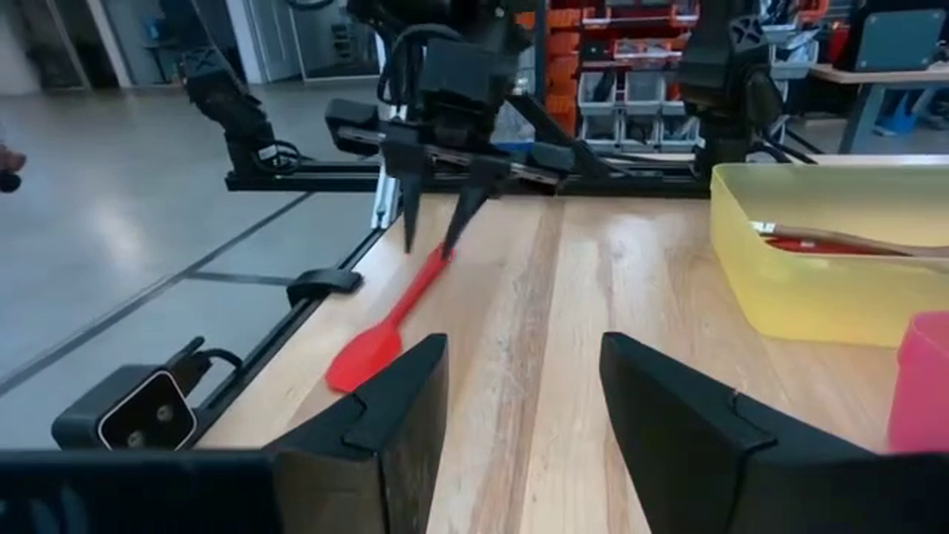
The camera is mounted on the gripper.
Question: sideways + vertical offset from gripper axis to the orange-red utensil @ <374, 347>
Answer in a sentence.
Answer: Go 80 mm to the left and 108 mm down.

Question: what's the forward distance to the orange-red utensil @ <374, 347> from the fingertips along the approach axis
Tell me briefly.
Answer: The orange-red utensil @ <374, 347>: 190 mm.

